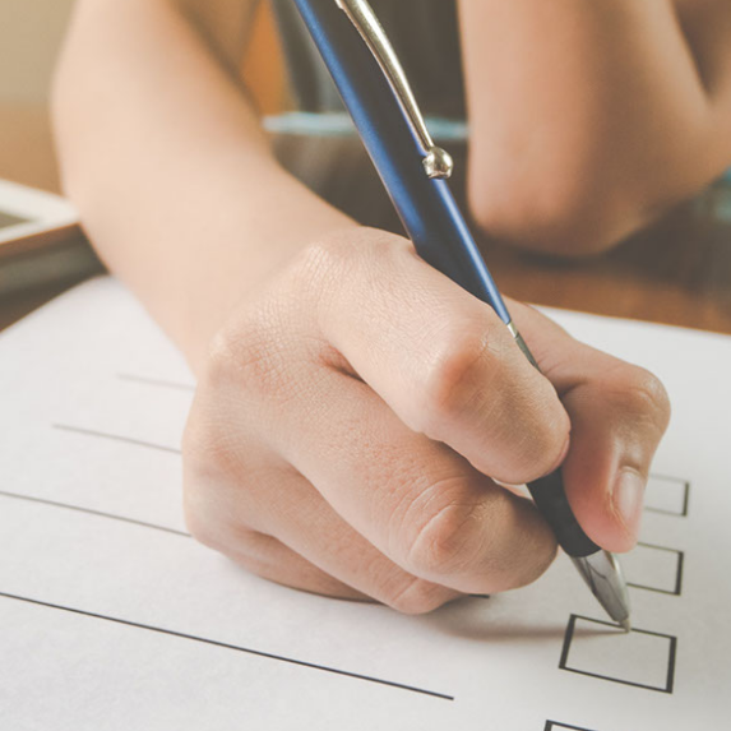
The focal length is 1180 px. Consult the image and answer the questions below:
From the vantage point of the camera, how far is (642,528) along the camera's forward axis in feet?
1.20

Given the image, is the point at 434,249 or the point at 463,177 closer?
the point at 434,249

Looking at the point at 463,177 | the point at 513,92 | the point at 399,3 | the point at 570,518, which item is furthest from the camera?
the point at 399,3

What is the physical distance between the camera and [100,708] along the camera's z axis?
0.25 meters

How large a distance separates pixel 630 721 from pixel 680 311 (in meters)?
0.34

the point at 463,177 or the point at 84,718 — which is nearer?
the point at 84,718

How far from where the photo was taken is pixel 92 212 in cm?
54

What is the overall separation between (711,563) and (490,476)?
0.34 ft

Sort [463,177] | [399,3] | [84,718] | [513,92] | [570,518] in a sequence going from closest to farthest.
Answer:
[84,718], [570,518], [513,92], [463,177], [399,3]

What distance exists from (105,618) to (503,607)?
0.11 meters

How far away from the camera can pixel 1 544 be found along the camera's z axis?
0.32m

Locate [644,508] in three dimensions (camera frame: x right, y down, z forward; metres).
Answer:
(0.09, 0.05, 0.38)

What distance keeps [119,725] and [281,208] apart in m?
0.24

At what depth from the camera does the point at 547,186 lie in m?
0.63

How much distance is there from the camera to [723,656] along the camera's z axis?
0.31 m

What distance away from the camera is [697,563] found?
351 millimetres

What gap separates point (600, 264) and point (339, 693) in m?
0.42

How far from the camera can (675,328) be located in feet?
1.80

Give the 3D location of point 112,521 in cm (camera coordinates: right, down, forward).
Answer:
(-7, 5, 34)

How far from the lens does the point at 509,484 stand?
28 centimetres

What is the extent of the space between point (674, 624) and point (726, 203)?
0.56 m

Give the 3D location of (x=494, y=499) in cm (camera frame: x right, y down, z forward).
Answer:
(3, 3, 28)

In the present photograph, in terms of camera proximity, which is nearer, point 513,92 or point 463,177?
point 513,92
